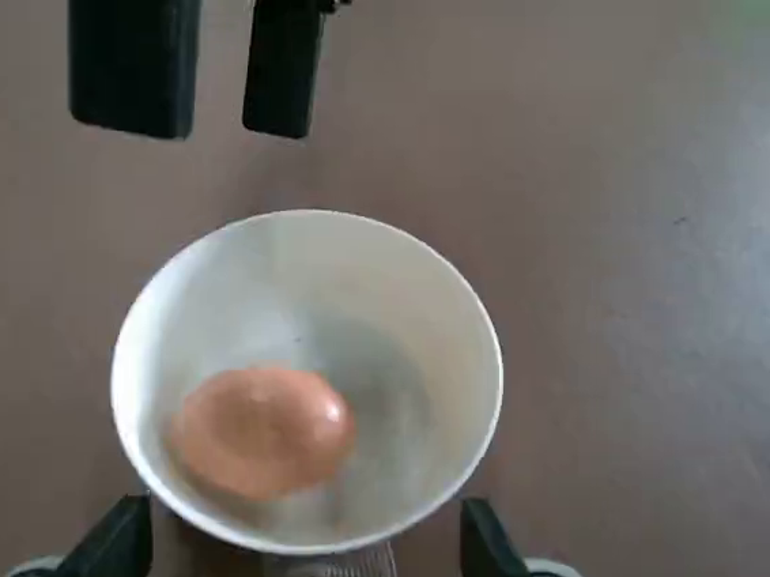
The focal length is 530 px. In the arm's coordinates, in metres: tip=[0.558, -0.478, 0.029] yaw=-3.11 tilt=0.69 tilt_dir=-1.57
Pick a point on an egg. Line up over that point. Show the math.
Egg: at (261, 427)
Spot straight below the gripper: (311, 521)
Gap right in the image ≈ -0.015 m
Gap up in the image ≈ 0.021 m
Image right, in the arm's axes = (cos(yaw), sin(yaw)) = (cos(-3.11), sin(-3.11)) = (-1.000, -0.032)
Image up, in the arm's axes = (-sin(yaw), cos(yaw)) = (0.032, -1.000)
Move = gap right × image right + gap up × image up = -0.015 × (-1.000, -0.032) + 0.021 × (0.032, -1.000) = (0.016, -0.021) m
Goal = tip + move = (0.558, -0.478) + (0.016, -0.021) = (0.574, -0.499) m
Distance to move = √(0.016² + (-0.021)²) = 0.026 m
Lined up already (within 0.02 m)? 0.026 ≥ 0.02, so no
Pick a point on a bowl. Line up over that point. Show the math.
Bowl: at (308, 271)
Spot straight below the gripper: (311, 521)
Gap right in the image ≈ -0.003 m
Gap up in the image ≈ 0.078 m
Image right, in the arm's axes = (cos(yaw), sin(yaw)) = (cos(-3.11), sin(-3.11)) = (-1.000, -0.032)
Image up, in the arm's axes = (-sin(yaw), cos(yaw)) = (0.032, -1.000)
Move = gap right × image right + gap up × image up = -0.003 × (-1.000, -0.032) + 0.078 × (0.032, -1.000) = (0.005, -0.078) m
Goal = tip + move = (0.558, -0.478) + (0.005, -0.078) = (0.563, -0.556) m
Distance to move = √(0.005² + (-0.078)²) = 0.078 m
Lined up already (within 0.02 m)? 0.078 ≥ 0.02, so no
